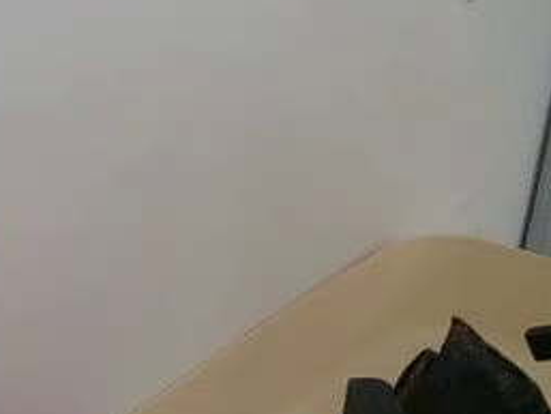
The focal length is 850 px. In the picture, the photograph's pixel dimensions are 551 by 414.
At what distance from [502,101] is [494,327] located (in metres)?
0.20

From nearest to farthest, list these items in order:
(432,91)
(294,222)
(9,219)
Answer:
(9,219)
(294,222)
(432,91)

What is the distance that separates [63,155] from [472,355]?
22.5 centimetres

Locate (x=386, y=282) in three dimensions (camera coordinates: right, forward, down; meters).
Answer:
(0.082, 0.649, 0.057)

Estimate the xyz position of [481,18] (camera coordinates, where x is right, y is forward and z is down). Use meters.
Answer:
(0.143, 0.655, -0.131)

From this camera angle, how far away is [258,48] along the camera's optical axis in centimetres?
43.8

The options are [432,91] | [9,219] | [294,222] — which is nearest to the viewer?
[9,219]

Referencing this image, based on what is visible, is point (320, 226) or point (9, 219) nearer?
point (9, 219)

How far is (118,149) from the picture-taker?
37.0cm

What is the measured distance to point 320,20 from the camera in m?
0.48

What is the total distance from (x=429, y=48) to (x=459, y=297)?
196 millimetres

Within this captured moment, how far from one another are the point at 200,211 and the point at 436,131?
10.66 inches

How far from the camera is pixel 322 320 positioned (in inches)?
22.85

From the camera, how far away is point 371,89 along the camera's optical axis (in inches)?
21.62

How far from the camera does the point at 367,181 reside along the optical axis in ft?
1.94

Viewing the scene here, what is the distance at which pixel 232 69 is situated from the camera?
425 millimetres

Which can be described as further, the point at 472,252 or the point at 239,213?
the point at 472,252

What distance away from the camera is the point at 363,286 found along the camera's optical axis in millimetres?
620

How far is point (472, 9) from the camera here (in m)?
0.64

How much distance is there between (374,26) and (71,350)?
0.892 ft

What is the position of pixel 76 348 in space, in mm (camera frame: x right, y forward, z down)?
(-91, 378, 65)

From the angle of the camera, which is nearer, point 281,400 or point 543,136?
point 281,400

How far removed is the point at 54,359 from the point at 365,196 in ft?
0.95
